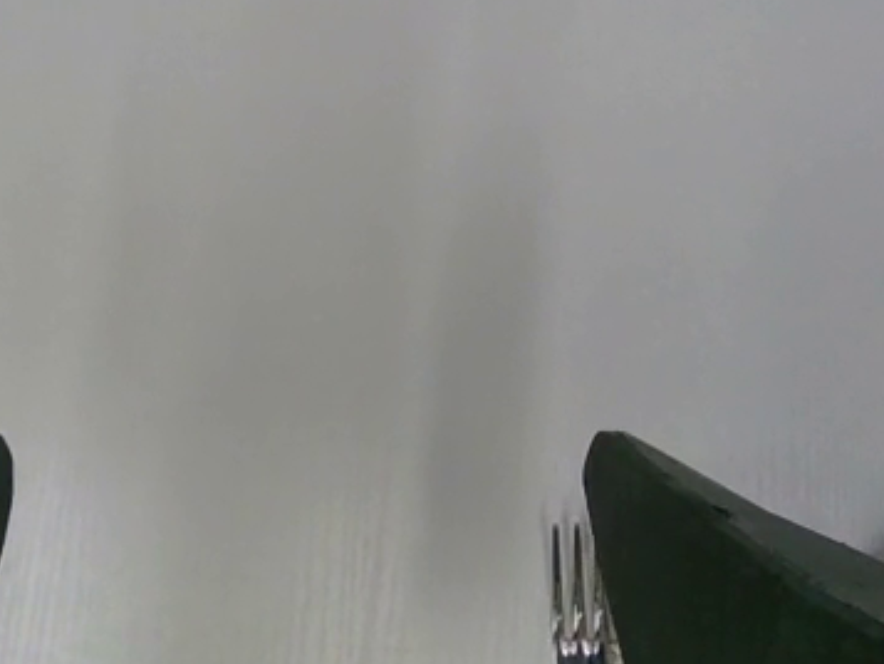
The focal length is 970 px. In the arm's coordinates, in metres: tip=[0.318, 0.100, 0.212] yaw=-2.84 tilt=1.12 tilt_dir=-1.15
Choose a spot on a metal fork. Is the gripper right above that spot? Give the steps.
Metal fork: at (580, 623)
Spot straight below the gripper: (434, 500)
Error right in the image ~ 0.046 m
Error up in the image ~ -0.040 m
Image right, in the arm's axes = (cos(yaw), sin(yaw)) = (cos(-2.84), sin(-2.84)) = (-0.955, -0.297)
Image up, in the arm's axes = (-sin(yaw), cos(yaw)) = (0.297, -0.955)
Move = error right * image right + error up * image up = 0.046 * (-0.955, -0.297) + (-0.040) * (0.297, -0.955) = (-0.056, 0.025) m
Goal = tip + move = (0.318, 0.100) + (-0.056, 0.025) = (0.262, 0.125) m
Distance to move = sqrt((-0.056)**2 + 0.025**2) = 0.061 m
Lined up (within 0.02 m)? 0.061 >= 0.02, so no
